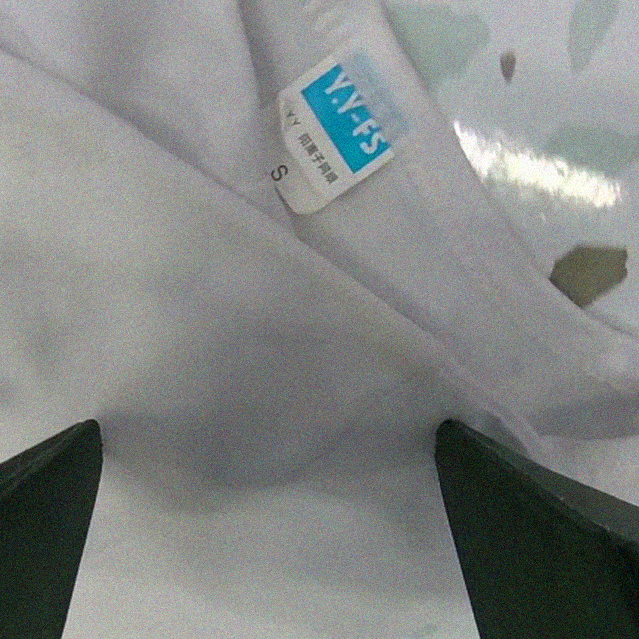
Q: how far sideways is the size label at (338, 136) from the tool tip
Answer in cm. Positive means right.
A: +1.5
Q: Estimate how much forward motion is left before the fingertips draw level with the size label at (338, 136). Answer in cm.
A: 3.4
